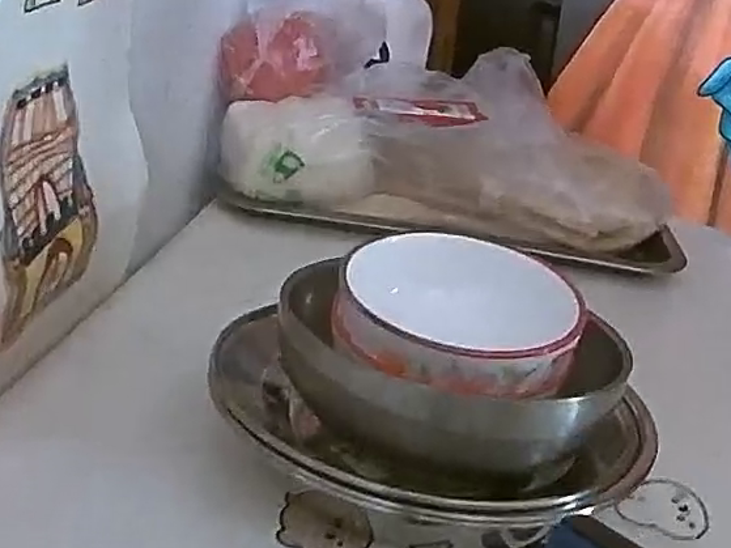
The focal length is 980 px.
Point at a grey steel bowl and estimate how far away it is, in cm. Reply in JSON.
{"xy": [402, 417], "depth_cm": 29.8}
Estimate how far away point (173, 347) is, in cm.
42.9
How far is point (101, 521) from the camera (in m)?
0.307
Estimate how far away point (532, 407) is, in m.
0.289
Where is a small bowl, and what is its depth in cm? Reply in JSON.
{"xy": [467, 317], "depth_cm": 31.9}
